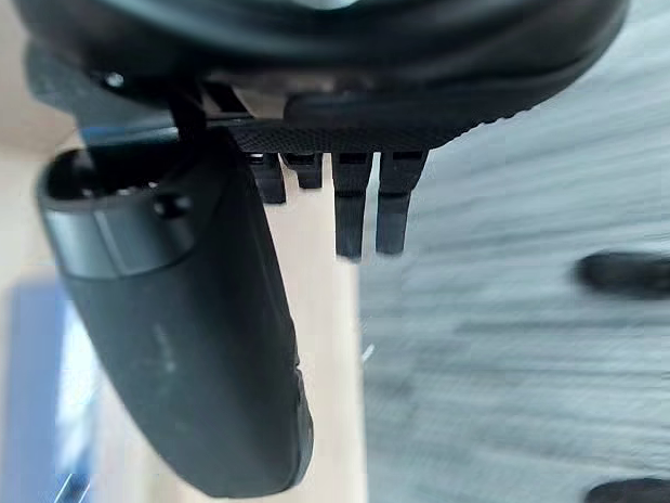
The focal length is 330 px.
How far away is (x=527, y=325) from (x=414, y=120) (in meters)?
0.583

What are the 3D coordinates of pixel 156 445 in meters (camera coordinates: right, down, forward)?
(-0.040, 0.044, 0.074)

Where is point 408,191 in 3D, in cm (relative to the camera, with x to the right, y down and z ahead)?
(3.1, -2.5, 13.6)

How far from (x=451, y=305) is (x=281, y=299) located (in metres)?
0.586

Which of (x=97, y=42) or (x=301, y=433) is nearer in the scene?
(x=97, y=42)

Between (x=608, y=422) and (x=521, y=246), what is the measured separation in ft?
0.929

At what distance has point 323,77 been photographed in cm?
4.8

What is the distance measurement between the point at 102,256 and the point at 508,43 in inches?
2.55

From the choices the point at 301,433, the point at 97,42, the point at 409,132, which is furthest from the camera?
the point at 301,433

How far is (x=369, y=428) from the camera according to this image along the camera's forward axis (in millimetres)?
679

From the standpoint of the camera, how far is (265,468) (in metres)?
0.088

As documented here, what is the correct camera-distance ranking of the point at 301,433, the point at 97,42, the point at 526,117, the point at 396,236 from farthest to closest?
the point at 526,117 > the point at 396,236 > the point at 301,433 > the point at 97,42

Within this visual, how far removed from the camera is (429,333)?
2.064ft

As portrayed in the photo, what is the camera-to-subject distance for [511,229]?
1.844 feet

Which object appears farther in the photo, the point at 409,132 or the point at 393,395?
the point at 393,395

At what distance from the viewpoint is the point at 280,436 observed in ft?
0.281

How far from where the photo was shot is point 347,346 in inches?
27.21

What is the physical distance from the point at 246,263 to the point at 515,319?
59.4 cm

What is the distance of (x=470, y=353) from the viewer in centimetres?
58.4

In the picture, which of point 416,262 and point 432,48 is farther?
point 416,262

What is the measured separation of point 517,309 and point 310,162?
55.1 centimetres

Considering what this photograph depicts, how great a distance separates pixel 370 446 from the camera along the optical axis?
2.211ft

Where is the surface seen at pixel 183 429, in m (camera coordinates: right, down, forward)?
(-0.033, 0.039, 0.071)
